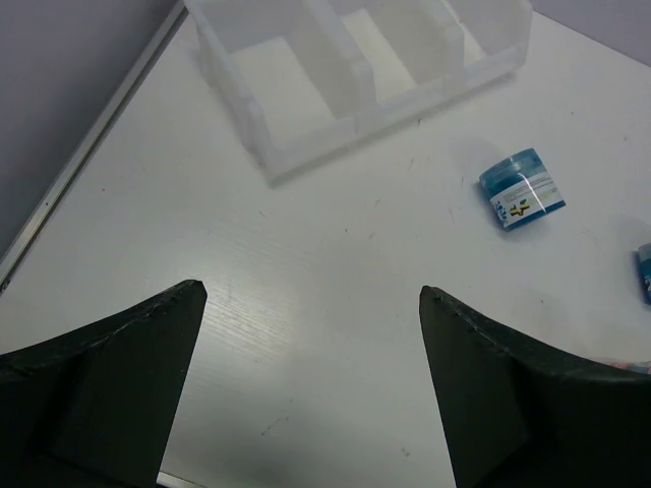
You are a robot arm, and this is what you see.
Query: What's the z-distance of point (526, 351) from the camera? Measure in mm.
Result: Point (526, 351) sits about 87 mm away.
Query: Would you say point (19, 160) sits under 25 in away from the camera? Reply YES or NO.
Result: YES
